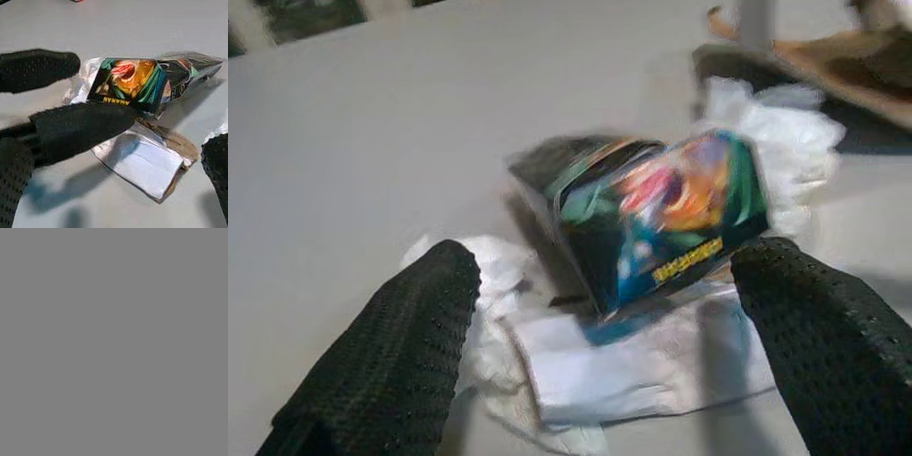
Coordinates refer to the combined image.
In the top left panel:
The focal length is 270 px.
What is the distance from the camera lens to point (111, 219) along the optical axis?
139 mm

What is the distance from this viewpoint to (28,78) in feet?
0.572

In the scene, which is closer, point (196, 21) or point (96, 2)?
point (196, 21)

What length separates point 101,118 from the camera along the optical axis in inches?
5.29

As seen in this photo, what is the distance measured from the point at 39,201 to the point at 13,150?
0.281ft

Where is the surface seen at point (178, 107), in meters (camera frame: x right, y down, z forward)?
(0.047, -0.005, 0.201)

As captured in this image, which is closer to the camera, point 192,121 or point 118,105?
point 118,105

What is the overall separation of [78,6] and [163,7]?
0.188 meters

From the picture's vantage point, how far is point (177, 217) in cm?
13.3

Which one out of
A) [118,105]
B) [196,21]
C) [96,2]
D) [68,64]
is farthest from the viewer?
[96,2]

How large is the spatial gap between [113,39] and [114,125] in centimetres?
22.1

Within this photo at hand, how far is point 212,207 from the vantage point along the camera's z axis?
0.134 m

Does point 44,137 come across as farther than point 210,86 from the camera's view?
No

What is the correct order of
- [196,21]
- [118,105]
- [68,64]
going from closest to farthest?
[118,105] → [68,64] → [196,21]

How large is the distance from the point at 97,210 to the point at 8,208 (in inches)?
2.98

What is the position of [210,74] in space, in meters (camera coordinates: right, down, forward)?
(0.069, -0.028, 0.198)

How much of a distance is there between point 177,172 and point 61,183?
0.071m

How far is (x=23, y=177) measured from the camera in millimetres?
90

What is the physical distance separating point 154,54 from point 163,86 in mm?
141

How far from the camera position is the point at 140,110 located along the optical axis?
150 mm

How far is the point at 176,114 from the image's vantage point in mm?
196

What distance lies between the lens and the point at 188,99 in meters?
0.206

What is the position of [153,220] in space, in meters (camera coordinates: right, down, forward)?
(0.019, 0.053, 0.134)
